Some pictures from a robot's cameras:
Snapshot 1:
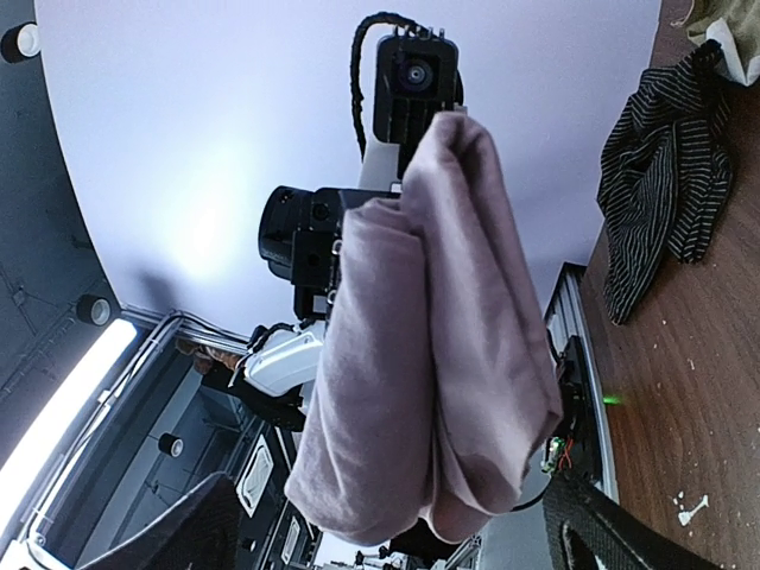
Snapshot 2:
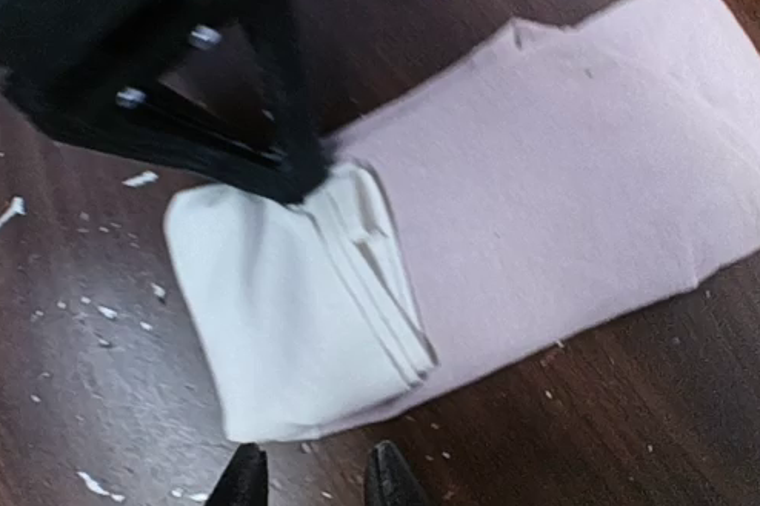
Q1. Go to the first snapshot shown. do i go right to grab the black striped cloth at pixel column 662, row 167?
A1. yes

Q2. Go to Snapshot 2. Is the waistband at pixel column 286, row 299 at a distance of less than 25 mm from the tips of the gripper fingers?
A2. no

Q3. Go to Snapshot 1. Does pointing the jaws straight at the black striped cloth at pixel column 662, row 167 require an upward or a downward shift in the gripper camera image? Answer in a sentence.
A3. Go up to aim at the black striped cloth at pixel column 662, row 167.

